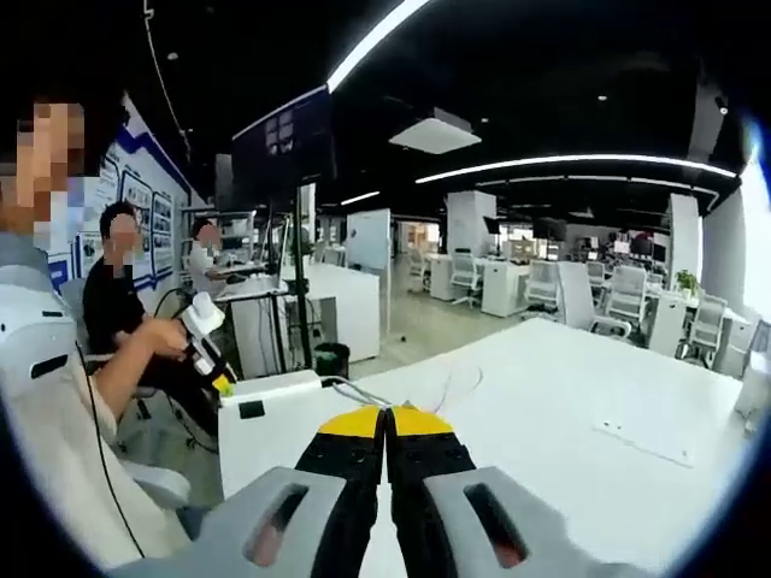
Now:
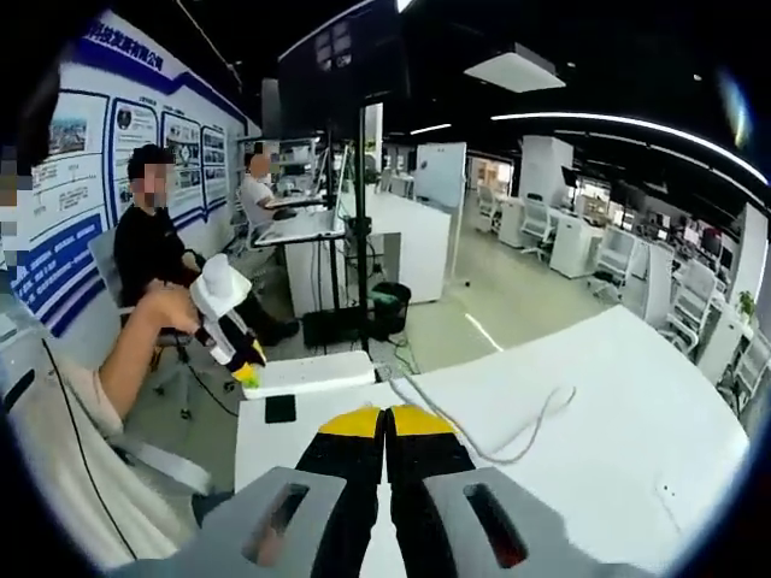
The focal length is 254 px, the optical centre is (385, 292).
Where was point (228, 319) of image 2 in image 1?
[206, 343]
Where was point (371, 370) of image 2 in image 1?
[318, 379]
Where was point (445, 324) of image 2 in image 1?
hidden
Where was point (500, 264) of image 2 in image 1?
[433, 318]
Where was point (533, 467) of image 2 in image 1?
[456, 425]
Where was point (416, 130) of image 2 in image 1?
[346, 200]
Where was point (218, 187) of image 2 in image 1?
[165, 256]
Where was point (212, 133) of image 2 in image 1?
[161, 200]
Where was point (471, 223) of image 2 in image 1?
[404, 285]
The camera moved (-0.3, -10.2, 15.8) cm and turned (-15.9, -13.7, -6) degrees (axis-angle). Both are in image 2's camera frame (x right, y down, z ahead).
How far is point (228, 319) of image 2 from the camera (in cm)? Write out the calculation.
Match in image 1: (206, 343)
Lens distortion: too large to triangulate
Estimated depth ≈ 35.6 cm
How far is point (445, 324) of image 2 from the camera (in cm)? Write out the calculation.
Match in image 1: hidden, so can't triangulate
Estimated depth ≈ 185.1 cm
